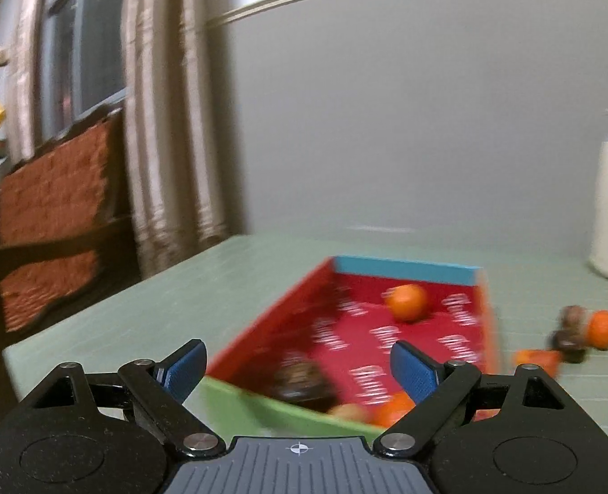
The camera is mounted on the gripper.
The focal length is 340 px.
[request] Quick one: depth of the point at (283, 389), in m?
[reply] 0.214m
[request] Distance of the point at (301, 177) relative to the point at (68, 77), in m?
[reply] 1.674m
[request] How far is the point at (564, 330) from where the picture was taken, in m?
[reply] 0.237m
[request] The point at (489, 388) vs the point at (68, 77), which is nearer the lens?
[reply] The point at (489, 388)
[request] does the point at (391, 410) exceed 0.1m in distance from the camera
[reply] Yes
